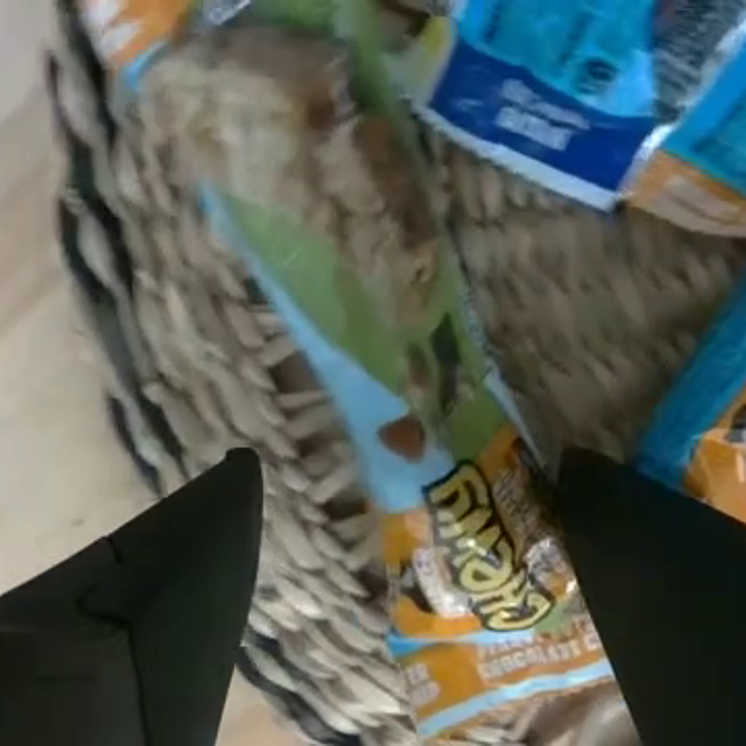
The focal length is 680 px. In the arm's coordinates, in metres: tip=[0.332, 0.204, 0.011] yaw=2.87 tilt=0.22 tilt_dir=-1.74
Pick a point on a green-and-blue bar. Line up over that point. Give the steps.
Green-and-blue bar: at (454, 498)
Going straight down, the gripper lands at: (427, 483)
Error right in the image ~ 0.004 m
Error up in the image ~ 0.000 m
Image right, in the arm's axes = (cos(yaw), sin(yaw)) = (cos(2.87), sin(2.87)) = (-0.963, 0.268)
Image up, in the arm's axes = (-sin(yaw), cos(yaw)) = (-0.268, -0.963)
Move = error right * image right + error up * image up = 0.004 * (-0.963, 0.268) + 0.000 * (-0.268, -0.963) = (-0.004, 0.001) m
New position = tip + move = (0.332, 0.204) + (-0.004, 0.001) = (0.328, 0.205) m
Length of the move = sqrt((-0.004)**2 + 0.001**2) = 0.004 m
Lined up already (within 0.02 m)? 0.004 < 0.02, so yes
